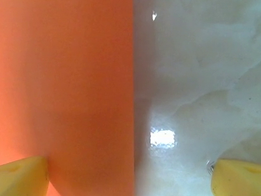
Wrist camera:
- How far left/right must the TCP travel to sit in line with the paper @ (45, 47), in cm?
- Left by 3.2cm
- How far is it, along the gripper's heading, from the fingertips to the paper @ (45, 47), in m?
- 0.014m
